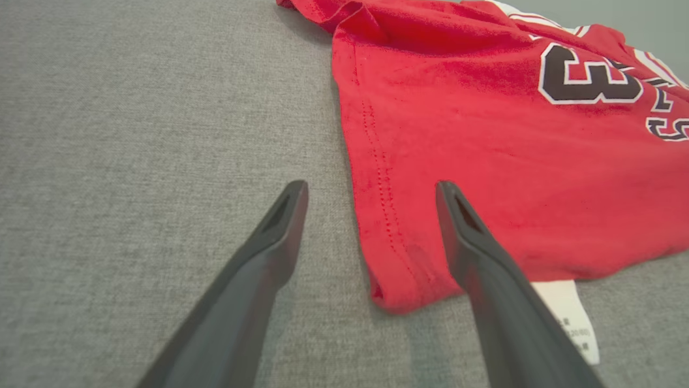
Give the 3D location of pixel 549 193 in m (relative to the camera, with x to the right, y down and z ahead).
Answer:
(0.103, 0.000, 0.153)

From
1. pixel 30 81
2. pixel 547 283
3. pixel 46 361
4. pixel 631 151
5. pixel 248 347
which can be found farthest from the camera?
pixel 631 151

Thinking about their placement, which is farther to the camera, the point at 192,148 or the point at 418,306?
the point at 192,148

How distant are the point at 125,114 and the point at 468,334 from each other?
17.5 cm

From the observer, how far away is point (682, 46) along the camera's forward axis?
0.735 metres

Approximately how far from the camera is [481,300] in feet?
0.240

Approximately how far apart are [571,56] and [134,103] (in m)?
0.263

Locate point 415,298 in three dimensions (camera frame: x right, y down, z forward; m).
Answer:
(0.025, 0.036, 0.113)

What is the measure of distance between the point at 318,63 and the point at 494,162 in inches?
4.83

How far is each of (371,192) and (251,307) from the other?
0.077 meters

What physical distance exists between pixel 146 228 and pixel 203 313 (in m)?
0.071

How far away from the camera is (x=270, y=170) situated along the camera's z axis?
143 millimetres

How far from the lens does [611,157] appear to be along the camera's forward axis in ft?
0.570

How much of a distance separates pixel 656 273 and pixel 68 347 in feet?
0.767

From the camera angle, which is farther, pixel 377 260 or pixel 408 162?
pixel 408 162

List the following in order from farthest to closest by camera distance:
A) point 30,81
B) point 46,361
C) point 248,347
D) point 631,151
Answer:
point 631,151 > point 30,81 > point 46,361 > point 248,347

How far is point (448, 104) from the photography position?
18.6cm

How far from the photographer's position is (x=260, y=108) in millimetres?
165

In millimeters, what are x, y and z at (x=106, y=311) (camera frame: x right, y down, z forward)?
(-75, 37, 104)

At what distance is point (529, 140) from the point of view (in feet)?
0.572

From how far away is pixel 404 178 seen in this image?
14.5 centimetres

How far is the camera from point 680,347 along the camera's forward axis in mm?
123

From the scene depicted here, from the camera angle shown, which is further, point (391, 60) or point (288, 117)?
point (391, 60)
